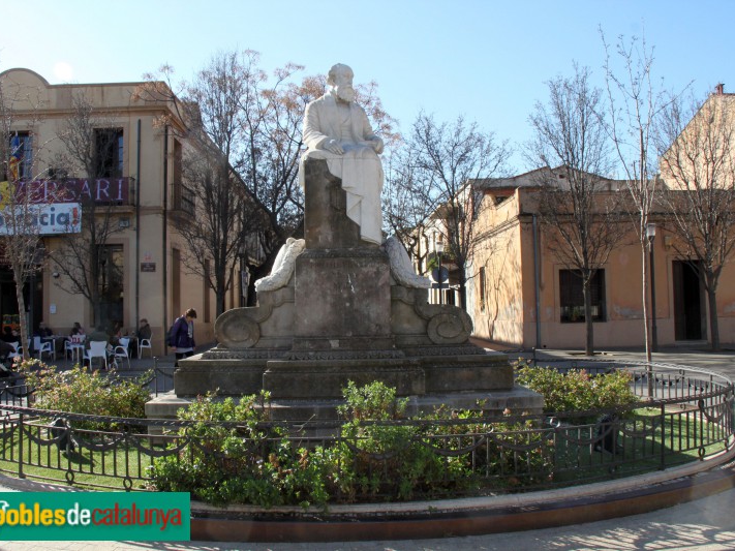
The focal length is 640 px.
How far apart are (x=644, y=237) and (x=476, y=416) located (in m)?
6.19

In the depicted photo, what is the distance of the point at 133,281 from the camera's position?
72.9 ft

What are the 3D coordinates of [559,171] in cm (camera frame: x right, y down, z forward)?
(649, -353, 2179)

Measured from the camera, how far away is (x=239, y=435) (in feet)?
17.8

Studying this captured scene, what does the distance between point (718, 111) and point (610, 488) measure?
2109cm

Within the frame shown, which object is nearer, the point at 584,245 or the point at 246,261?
the point at 584,245

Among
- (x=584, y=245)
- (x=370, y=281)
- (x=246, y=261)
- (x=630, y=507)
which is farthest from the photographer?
(x=246, y=261)

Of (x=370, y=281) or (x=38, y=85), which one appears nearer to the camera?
(x=370, y=281)

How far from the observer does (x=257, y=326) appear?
7900 millimetres

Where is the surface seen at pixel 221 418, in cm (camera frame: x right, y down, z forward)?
(-125, 123, 551)

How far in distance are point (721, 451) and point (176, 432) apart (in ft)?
18.3

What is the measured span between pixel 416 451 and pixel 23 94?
2275 centimetres

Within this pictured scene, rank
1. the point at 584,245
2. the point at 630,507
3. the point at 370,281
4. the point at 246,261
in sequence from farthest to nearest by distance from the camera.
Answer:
the point at 246,261 → the point at 584,245 → the point at 370,281 → the point at 630,507

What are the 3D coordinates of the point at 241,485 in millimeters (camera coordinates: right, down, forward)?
(-972, 1617, 4940)

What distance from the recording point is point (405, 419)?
5787 millimetres

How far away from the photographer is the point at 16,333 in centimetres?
1949

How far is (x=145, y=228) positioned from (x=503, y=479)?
1947 cm

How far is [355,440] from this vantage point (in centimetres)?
511

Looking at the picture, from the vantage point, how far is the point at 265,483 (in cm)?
488

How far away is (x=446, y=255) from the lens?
26.0 metres

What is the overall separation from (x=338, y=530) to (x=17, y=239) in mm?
9116

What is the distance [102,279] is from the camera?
2248 cm

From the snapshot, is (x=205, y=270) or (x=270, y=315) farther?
(x=205, y=270)
